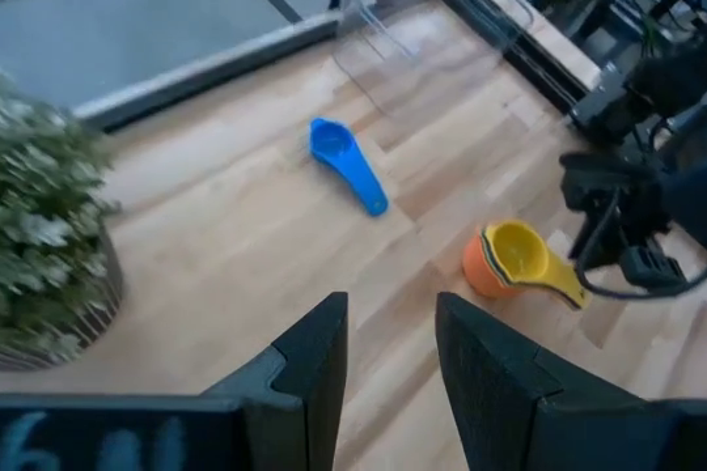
(1) Side offset from my fingertips to the potted plant located at [29, 268], in metres? Count right as positive.
Solution: -0.175
(2) Forward gap along the gripper's pointing direction between gripper tips and the potted plant located at [29, 268], in metres?
Solution: 0.095
